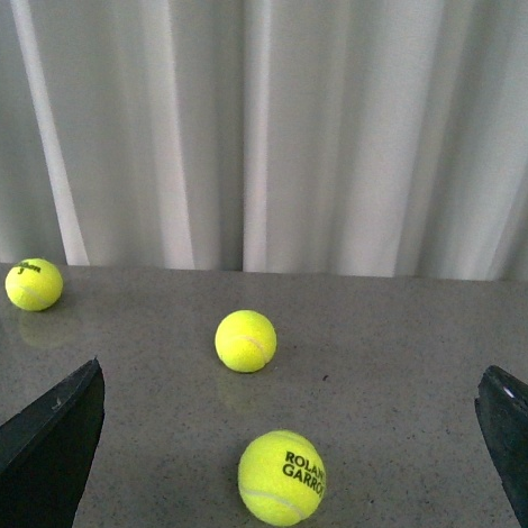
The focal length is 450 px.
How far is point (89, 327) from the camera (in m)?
0.577
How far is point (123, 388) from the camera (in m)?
0.481
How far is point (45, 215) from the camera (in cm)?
71.3
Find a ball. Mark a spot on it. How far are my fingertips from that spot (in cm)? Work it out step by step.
Where the fingertips would meet: pixel (281, 375), depth ≈ 10.0 cm
Ball: pixel (282, 472), depth ≈ 32.1 cm
Forward = object depth - fingertip depth = 32.1 - 10.0 = 22.1 cm
Right of the fingertips ≈ 1.8 cm
Down from the fingertips ≈ 12.0 cm
Straight-line distance = sqrt(forward^2 + right^2 + down^2) = sqrt(22.1^2 + 1.8^2 + 12.0^2) = 25.2 cm
